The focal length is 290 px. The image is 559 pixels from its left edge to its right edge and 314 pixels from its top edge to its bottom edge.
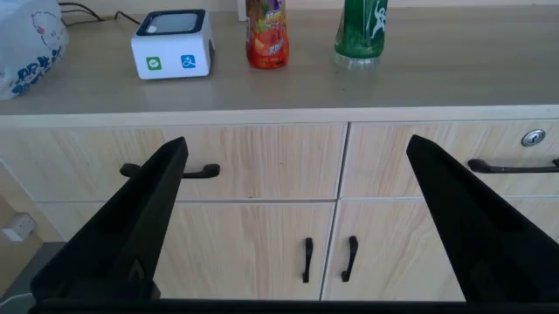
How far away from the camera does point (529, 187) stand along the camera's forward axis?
38.7cm

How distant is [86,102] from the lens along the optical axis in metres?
0.352

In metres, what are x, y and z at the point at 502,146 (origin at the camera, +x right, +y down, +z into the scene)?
(0.270, -0.014, 0.339)

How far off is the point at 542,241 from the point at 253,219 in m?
0.390

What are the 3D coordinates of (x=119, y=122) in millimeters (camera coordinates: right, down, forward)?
(-180, -40, 324)

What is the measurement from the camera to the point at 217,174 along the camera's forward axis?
0.362m

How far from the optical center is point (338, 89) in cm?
35.4

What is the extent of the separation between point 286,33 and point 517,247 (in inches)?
14.62

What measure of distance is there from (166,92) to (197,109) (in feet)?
0.222

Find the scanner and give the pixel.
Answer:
[171, 44]

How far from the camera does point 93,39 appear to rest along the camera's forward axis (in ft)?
1.828

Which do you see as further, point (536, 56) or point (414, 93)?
point (536, 56)

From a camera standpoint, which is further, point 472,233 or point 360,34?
point 360,34

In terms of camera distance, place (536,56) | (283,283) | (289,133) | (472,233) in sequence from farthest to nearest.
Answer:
1. (283,283)
2. (536,56)
3. (289,133)
4. (472,233)

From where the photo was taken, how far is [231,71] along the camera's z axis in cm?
40.8

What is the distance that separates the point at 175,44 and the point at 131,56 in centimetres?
16.7

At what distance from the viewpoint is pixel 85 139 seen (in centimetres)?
33.5

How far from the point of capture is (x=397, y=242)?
1.584 ft
